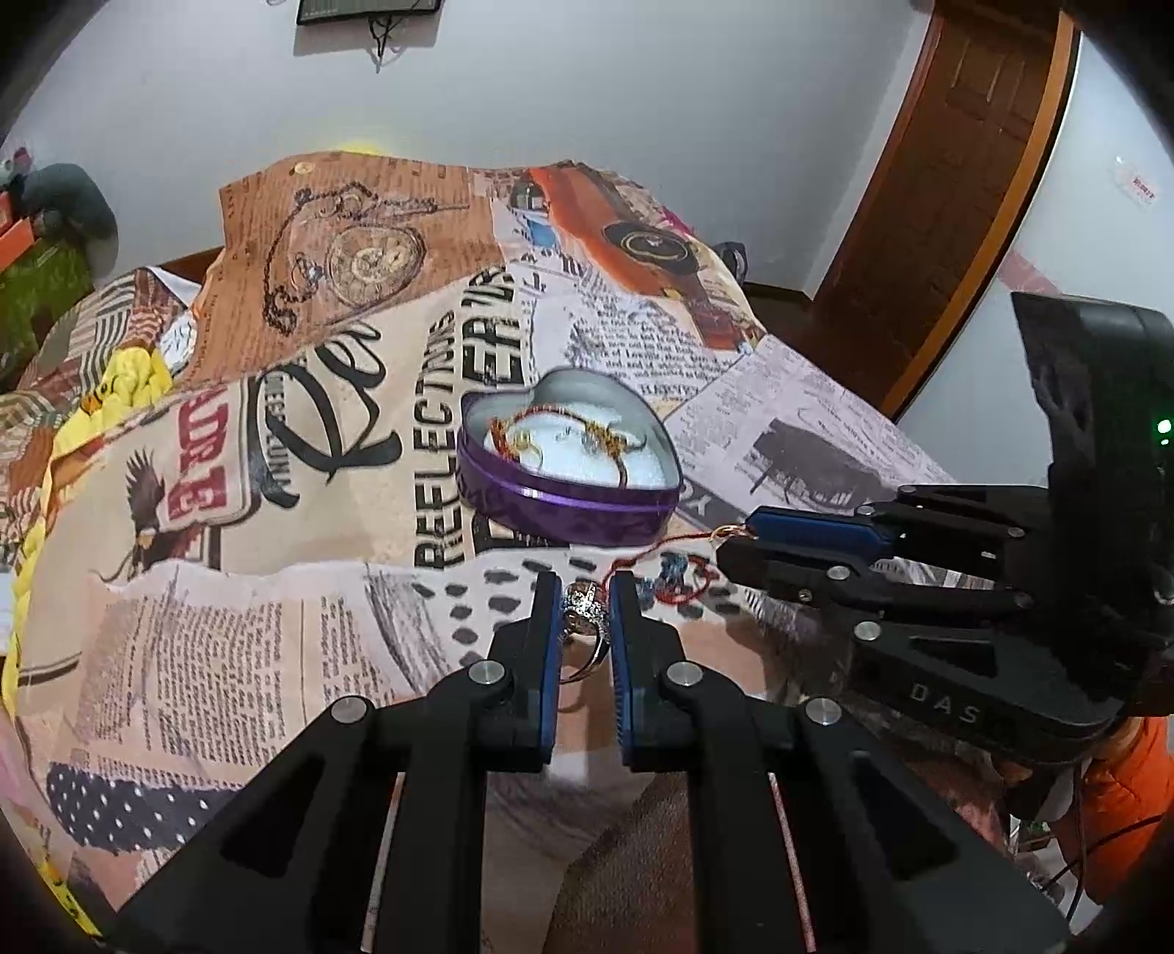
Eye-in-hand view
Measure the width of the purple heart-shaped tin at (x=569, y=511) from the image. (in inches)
approx. 3.9 inches
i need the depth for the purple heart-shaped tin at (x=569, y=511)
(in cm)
approx. 18.2 centimeters
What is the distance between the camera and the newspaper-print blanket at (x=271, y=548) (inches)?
approx. 6.6 inches
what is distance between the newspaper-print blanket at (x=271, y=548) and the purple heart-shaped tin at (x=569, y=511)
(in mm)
approx. 140 millimeters
